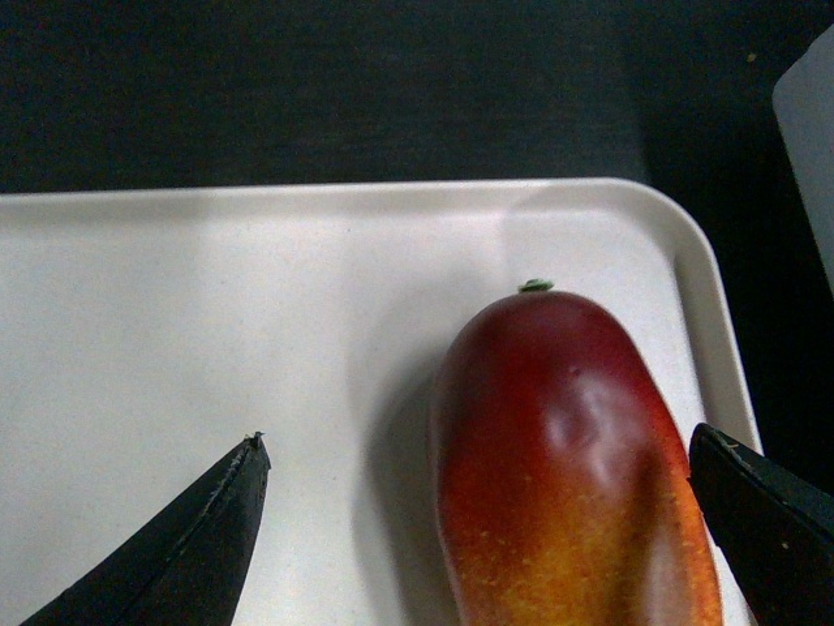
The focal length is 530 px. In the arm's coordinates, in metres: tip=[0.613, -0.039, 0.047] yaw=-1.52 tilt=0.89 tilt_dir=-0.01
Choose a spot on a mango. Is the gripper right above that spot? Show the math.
Mango: pixel (574, 470)
Spot straight below the gripper: (468, 449)
Offset right in the picture ~ 0.020 m
Offset up in the picture ~ -0.005 m
Picture right, in the arm's axes = (cos(yaw), sin(yaw)) = (cos(-1.52), sin(-1.52)) = (0.051, -0.999)
Picture up, in the arm's axes = (-sin(yaw), cos(yaw)) = (0.999, 0.051)
Move = offset right * picture right + offset up * picture up = 0.020 * (0.051, -0.999) + (-0.005) * (0.999, 0.051) = (-0.004, -0.020) m
Target = tip + move = (0.613, -0.039) + (-0.004, -0.020) = (0.609, -0.059) m
Length of the move = sqrt((-0.004)**2 + (-0.020)**2) = 0.02040 m
Lined up (within 0.02 m)? 0.02040 >= 0.02, so no
